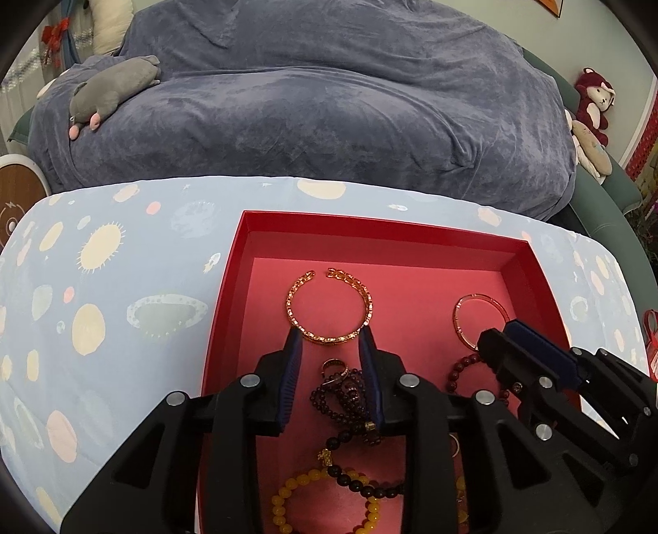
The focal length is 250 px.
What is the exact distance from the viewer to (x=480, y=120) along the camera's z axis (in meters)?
0.640

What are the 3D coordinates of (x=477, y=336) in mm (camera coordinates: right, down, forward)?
(119, 56, 174)

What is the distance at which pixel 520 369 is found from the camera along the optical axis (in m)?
0.081

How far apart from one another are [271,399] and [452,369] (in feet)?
0.466

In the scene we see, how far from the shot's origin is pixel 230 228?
0.690ft

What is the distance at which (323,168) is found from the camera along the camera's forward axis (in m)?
0.653

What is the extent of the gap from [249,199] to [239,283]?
0.113 metres

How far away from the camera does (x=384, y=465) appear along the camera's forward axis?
0.382 feet

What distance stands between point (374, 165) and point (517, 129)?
62.8 cm

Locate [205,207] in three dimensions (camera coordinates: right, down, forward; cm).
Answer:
(-12.2, -5.9, 22.3)

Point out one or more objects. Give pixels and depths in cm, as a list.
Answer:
- red tray (230, 287): 13.4 cm

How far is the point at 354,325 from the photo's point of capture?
17.0 centimetres

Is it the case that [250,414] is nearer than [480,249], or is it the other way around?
[250,414]

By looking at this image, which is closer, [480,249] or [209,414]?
[209,414]

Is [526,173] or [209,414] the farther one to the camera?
[526,173]

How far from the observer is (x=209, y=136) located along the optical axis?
1.785ft

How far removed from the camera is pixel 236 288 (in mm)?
147

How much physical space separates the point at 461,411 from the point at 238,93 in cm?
78.4
